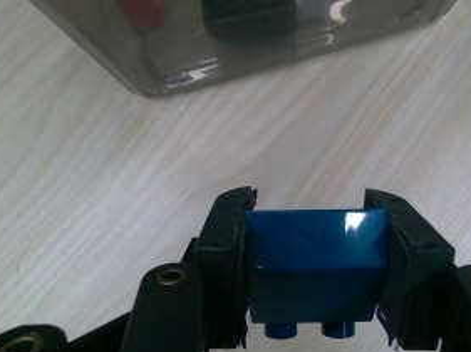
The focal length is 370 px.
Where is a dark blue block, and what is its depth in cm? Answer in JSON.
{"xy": [315, 250], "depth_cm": 8.7}
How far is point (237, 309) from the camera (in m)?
0.078
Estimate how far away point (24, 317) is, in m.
0.182
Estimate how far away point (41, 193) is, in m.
0.198
